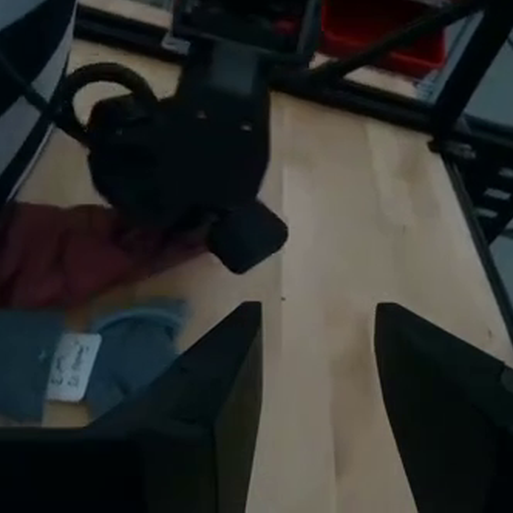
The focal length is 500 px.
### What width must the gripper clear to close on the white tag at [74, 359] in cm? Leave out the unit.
2.7

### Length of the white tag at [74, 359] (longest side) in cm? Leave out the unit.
4.8

